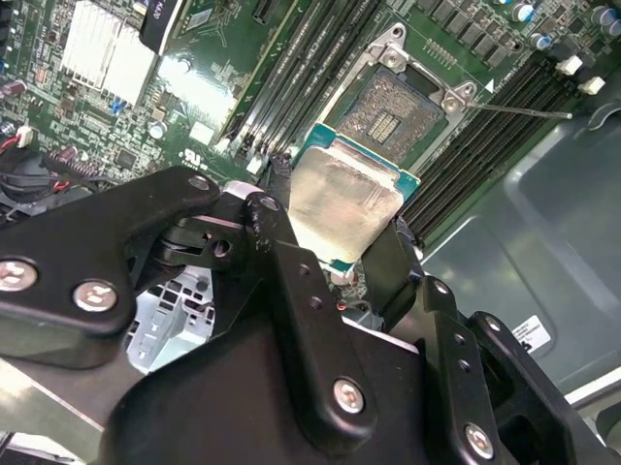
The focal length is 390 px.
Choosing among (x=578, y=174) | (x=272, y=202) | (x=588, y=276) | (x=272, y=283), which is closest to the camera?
(x=272, y=283)

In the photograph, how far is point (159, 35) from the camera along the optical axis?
15.4 cm

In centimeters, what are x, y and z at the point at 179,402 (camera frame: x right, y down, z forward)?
(-1.9, 2.5, 5.5)

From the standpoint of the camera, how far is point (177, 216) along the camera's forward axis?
92 mm

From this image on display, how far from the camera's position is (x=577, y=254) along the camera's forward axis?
7.61 inches

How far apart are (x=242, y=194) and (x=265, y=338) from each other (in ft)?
0.195

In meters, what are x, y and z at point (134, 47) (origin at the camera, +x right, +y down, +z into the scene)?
(-0.097, -0.102, 0.212)

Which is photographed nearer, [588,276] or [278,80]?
[588,276]

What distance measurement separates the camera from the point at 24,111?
243 millimetres

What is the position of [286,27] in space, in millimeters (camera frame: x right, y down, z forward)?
(-11, -102, 191)

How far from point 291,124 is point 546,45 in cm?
14.9

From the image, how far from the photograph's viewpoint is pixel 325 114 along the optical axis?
23.9cm

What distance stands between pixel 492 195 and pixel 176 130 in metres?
0.218

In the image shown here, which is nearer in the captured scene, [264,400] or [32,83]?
[264,400]

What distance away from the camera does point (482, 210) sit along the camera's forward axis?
26.8 cm

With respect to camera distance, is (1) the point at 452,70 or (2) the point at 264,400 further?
(1) the point at 452,70

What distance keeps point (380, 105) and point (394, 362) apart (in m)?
0.185

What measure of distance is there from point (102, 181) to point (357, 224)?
0.206 meters

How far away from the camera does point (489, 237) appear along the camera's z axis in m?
0.250

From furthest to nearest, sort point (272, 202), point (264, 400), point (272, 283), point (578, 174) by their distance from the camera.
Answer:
point (578, 174) > point (272, 202) > point (272, 283) > point (264, 400)

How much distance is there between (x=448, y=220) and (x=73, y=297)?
264 millimetres

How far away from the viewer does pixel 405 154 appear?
0.829ft

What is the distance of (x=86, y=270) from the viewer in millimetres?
63
